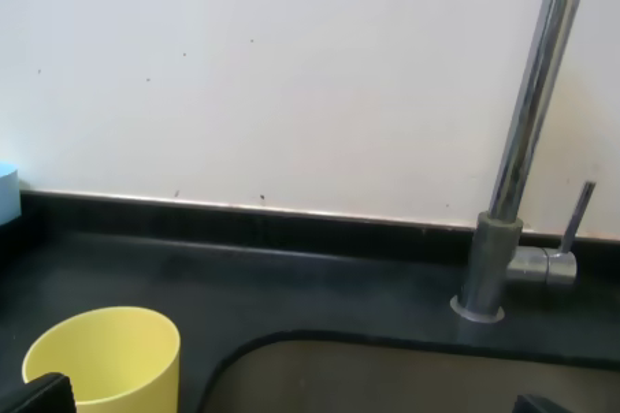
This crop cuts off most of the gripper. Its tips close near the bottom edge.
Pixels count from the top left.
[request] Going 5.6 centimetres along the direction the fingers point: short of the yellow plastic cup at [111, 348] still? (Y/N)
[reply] Y
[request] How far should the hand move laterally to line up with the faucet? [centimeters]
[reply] 17.2 to the right
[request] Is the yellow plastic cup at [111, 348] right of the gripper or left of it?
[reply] left
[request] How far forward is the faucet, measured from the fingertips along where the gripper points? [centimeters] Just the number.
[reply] 25.5
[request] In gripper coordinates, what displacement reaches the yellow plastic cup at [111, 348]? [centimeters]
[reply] 10.7 to the left / 9.6 down / 13.0 forward
